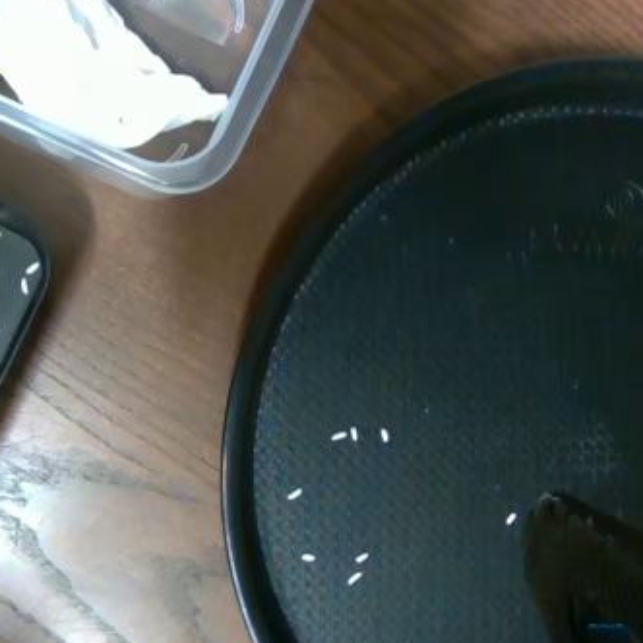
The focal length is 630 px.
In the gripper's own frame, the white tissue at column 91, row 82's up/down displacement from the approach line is 43 mm up.
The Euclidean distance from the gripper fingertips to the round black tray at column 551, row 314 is 248 mm.
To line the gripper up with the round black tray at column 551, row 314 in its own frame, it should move 149 mm to the right and 59 mm down.
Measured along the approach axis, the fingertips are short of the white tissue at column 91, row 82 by 187 mm.
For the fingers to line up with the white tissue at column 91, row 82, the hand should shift 54 mm to the left.
